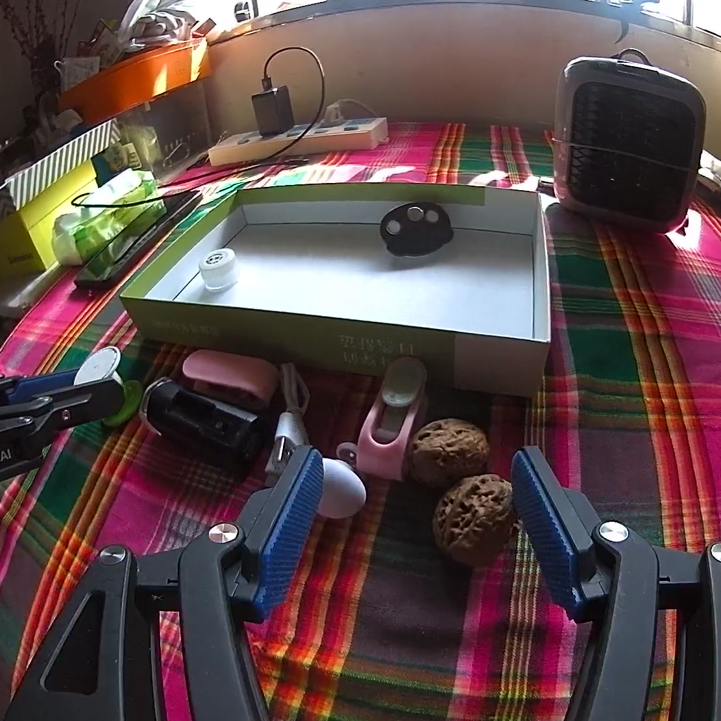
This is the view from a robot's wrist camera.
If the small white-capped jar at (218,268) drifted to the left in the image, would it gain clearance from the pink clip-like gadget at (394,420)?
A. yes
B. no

A

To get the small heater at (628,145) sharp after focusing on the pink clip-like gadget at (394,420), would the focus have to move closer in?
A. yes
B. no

B

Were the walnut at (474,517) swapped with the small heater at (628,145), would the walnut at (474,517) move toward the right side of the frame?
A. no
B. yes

B

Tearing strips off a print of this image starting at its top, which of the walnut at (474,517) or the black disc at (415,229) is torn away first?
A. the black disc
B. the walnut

A

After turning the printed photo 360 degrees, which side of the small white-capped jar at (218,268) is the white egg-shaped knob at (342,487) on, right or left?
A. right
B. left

A

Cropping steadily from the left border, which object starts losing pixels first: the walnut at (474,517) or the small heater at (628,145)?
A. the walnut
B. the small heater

A

